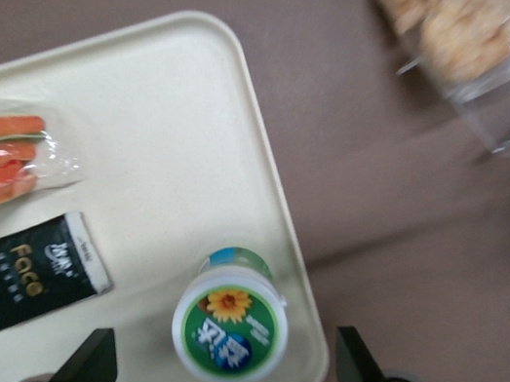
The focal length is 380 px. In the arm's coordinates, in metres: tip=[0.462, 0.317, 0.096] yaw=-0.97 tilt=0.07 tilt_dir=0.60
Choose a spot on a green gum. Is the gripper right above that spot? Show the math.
Green gum: at (229, 326)
Going straight down, the gripper lands at: (232, 315)
Gap right in the image ≈ -0.002 m
Gap up in the image ≈ -0.006 m
Image right, in the arm's axes = (cos(yaw), sin(yaw)) = (cos(-0.97), sin(-0.97)) = (0.565, -0.825)
Image up, in the arm's axes = (-sin(yaw), cos(yaw)) = (0.825, 0.565)
Move = gap right × image right + gap up × image up = -0.002 × (0.565, -0.825) + (-0.006) × (0.825, 0.565) = (-0.006, -0.002) m
Target = tip + move = (0.462, 0.317) + (-0.006, -0.002) = (0.456, 0.315) m
Length of the move = √((-0.006)² + (-0.002)²) = 0.006 m
Lined up (within 0.02 m)? 0.006 < 0.02, so yes
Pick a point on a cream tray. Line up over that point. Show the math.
Cream tray: at (161, 143)
Going straight down, the gripper lands at: (232, 315)
Gap right in the image ≈ -0.051 m
Gap up in the image ≈ 0.087 m
Image right, in the arm's axes = (cos(yaw), sin(yaw)) = (cos(-0.97), sin(-0.97)) = (0.565, -0.825)
Image up, in the arm's axes = (-sin(yaw), cos(yaw)) = (0.825, 0.565)
Move = gap right × image right + gap up × image up = -0.051 × (0.565, -0.825) + 0.087 × (0.825, 0.565) = (0.043, 0.091) m
Target = tip + move = (0.462, 0.317) + (0.043, 0.091) = (0.505, 0.408) m
Length of the move = √(0.043² + 0.091²) = 0.101 m
Already lined up (within 0.02 m)? 0.101 ≥ 0.02, so no
